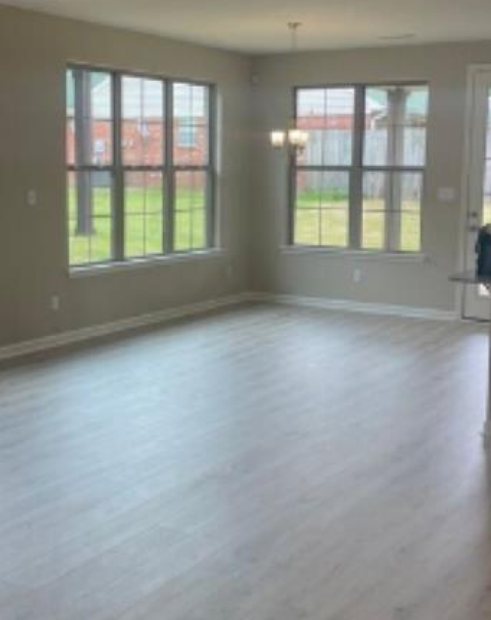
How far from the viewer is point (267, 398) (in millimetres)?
5583

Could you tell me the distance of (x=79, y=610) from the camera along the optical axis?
2966mm

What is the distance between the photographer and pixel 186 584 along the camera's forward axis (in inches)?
124

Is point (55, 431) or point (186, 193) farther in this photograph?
point (186, 193)

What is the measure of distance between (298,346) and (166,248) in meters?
1.92

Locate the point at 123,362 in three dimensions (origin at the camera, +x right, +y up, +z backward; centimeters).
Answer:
(-91, -38, -647)

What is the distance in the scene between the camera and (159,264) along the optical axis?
807cm

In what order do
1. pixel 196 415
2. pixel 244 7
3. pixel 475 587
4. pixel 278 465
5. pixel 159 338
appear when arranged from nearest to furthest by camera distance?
pixel 475 587 < pixel 278 465 < pixel 196 415 < pixel 244 7 < pixel 159 338

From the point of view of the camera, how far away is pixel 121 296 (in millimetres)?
7685

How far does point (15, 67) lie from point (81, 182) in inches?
48.1

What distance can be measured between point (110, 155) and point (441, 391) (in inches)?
139

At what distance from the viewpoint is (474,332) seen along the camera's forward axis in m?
7.84

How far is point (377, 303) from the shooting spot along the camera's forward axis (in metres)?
8.79

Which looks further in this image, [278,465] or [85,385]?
[85,385]

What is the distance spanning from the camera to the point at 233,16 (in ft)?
21.4

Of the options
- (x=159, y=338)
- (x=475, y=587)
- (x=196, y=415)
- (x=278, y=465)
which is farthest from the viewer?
(x=159, y=338)

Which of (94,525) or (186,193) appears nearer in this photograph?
(94,525)

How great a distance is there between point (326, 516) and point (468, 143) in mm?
5237

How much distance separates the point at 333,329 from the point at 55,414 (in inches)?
134

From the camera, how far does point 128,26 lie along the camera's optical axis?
282 inches

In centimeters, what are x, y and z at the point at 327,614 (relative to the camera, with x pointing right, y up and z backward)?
(27, -100, -297)

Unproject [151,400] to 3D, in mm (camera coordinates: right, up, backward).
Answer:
(-587, -558, -5479)

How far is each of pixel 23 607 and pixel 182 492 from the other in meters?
1.13
